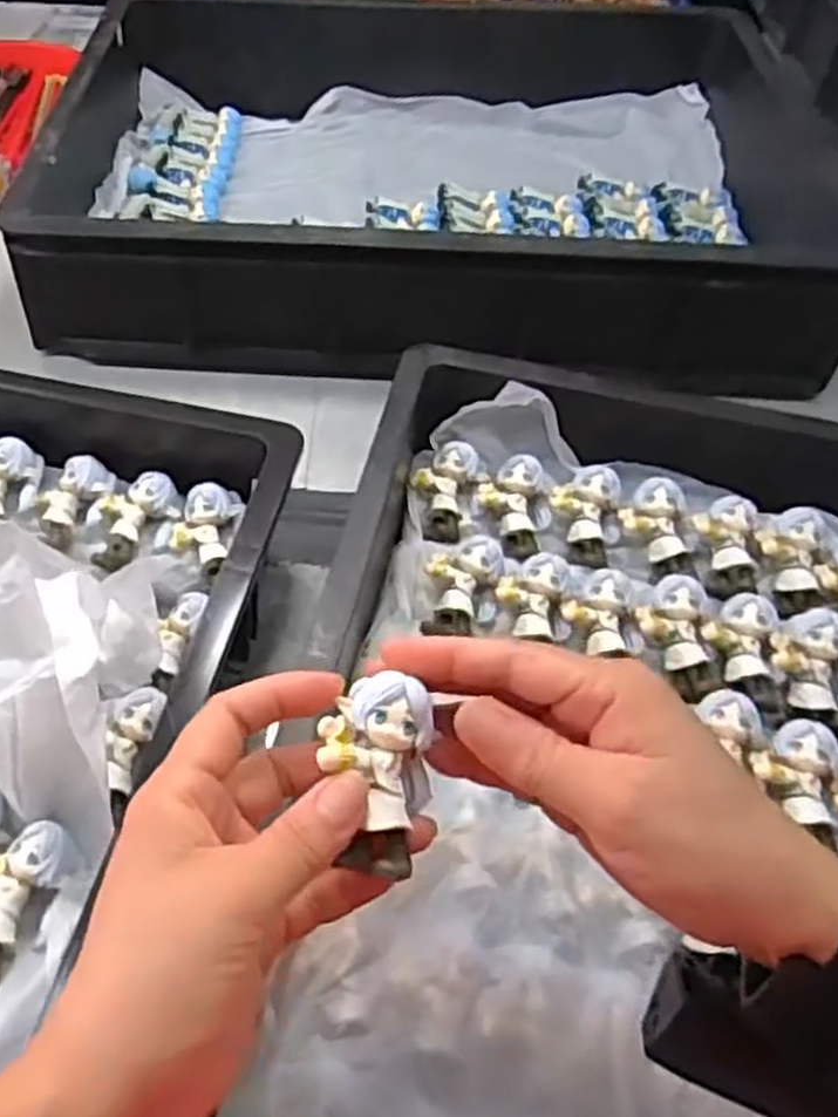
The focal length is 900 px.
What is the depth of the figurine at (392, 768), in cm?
29.8
